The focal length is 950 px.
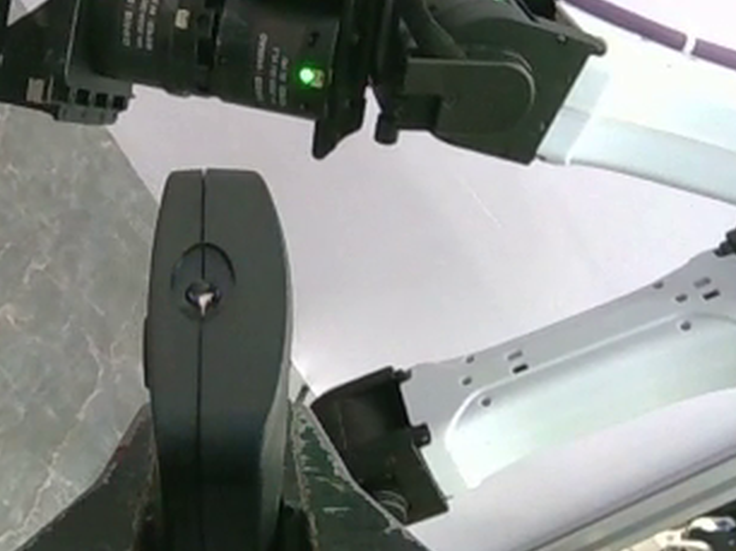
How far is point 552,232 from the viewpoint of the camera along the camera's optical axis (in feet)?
2.749

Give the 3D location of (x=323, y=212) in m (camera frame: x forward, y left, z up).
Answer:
(0.839, 0.041, 0.055)

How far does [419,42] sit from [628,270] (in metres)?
0.522

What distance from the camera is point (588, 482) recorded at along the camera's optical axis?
0.884 meters

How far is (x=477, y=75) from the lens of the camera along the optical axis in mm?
370

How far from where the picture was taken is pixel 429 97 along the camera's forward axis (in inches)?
14.74

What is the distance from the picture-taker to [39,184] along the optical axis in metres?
0.624

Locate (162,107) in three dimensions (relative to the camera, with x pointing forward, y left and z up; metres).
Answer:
(0.811, 0.180, 0.147)

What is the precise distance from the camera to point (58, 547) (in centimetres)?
8.5

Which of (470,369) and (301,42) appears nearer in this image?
(301,42)

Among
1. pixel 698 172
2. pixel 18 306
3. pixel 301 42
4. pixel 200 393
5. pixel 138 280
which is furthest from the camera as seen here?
pixel 138 280

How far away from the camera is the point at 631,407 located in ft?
1.697

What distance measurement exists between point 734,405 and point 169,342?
2.766 ft

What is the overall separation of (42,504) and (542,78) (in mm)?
304

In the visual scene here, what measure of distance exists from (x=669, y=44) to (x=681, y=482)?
53.2cm

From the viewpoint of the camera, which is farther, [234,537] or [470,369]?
[470,369]

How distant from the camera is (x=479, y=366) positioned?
0.533m

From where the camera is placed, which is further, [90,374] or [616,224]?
[616,224]

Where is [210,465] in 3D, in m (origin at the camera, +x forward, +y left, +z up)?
(0.086, 0.015, -0.018)

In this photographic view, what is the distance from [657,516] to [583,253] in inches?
9.58

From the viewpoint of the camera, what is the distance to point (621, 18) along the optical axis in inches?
17.39

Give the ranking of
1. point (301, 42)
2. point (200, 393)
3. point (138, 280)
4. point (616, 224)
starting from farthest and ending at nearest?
point (616, 224), point (138, 280), point (301, 42), point (200, 393)

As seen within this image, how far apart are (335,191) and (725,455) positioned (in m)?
0.412
